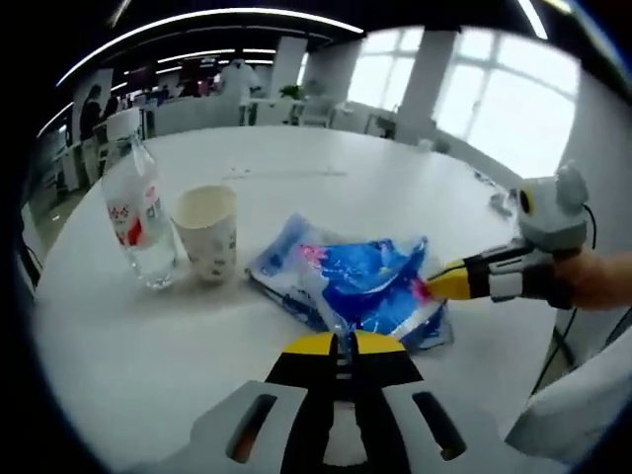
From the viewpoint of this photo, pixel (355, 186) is 44.6 centimetres away.
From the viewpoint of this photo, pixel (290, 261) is 22.6 centimetres away.
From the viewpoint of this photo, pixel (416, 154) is 98.3 centimetres away.
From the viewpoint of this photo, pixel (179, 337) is 13.7 centimetres away.
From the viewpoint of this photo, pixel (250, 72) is 168.4 centimetres away.
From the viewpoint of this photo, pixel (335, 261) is 15.5 centimetres away.
